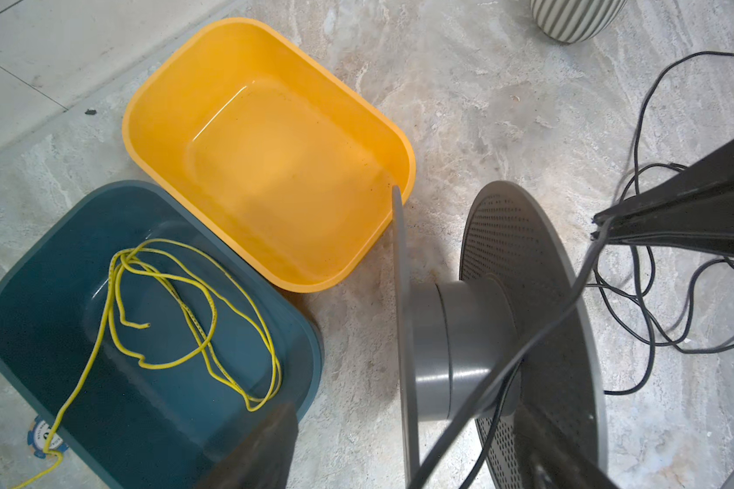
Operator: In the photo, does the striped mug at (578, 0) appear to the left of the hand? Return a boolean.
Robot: False
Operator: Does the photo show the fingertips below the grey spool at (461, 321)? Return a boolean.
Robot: True.
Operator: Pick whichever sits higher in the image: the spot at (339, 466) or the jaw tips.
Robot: The jaw tips are higher in the image.
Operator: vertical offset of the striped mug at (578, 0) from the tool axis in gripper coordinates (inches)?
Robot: Move 6.6in up.
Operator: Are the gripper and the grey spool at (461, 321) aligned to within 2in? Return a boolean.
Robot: True
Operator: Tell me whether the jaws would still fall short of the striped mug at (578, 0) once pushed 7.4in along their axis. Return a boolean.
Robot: True
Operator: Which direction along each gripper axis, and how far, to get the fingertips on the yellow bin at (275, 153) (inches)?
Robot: You'd move 5.4in left, 1.3in up and 10.5in forward.
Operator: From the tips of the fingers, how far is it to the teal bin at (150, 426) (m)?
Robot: approx 0.282m
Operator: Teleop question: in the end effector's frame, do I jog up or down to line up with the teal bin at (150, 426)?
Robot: It's down in the gripper's frame.
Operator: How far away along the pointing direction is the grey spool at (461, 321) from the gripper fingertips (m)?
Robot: Around 0.065m forward.
